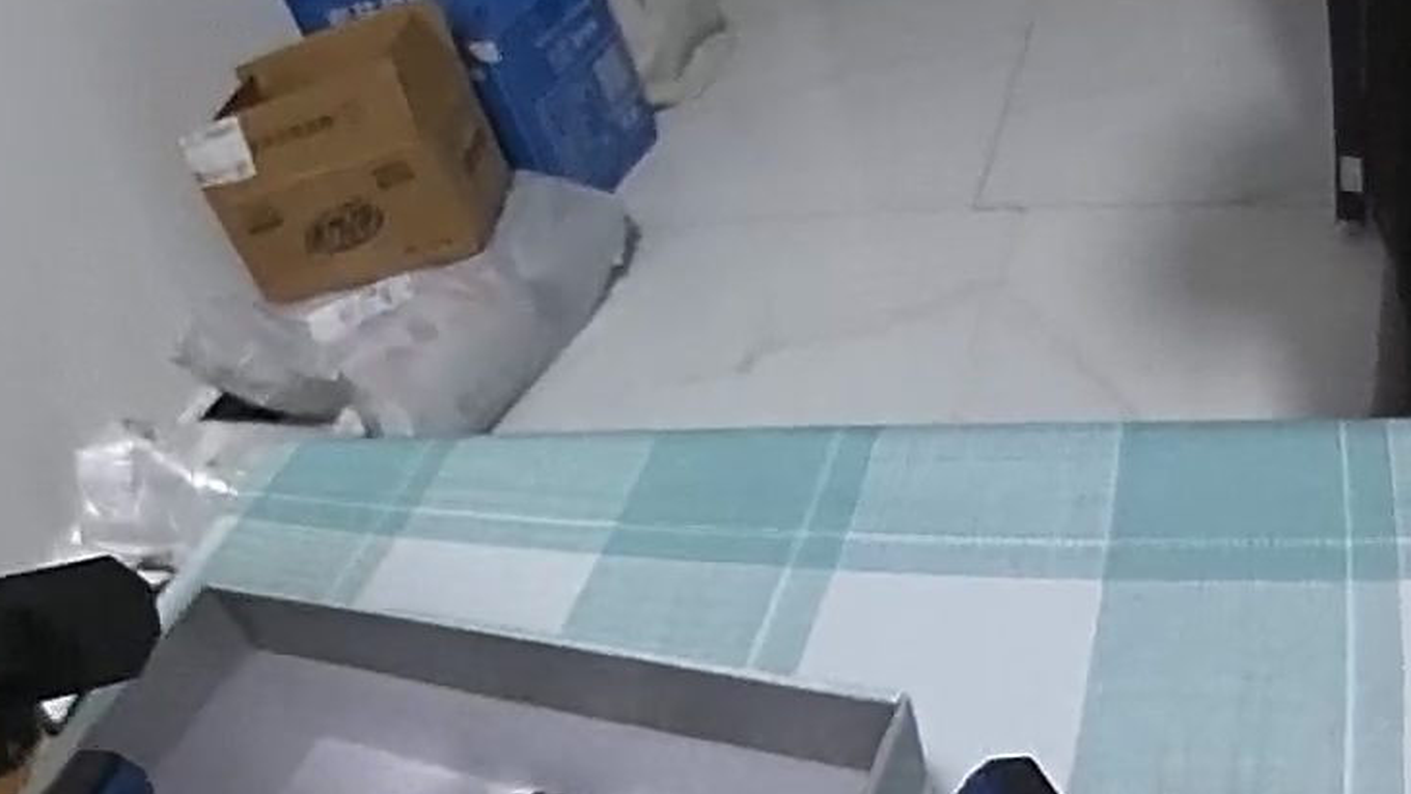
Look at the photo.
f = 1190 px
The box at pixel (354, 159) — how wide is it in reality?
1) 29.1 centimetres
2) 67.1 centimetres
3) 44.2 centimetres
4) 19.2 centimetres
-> 1
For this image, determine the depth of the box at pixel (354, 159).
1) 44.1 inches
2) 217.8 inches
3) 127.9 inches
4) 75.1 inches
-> 1
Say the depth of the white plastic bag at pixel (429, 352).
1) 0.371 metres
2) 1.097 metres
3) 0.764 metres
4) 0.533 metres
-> 2
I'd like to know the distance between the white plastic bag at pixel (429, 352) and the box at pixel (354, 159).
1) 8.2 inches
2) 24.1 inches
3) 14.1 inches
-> 1
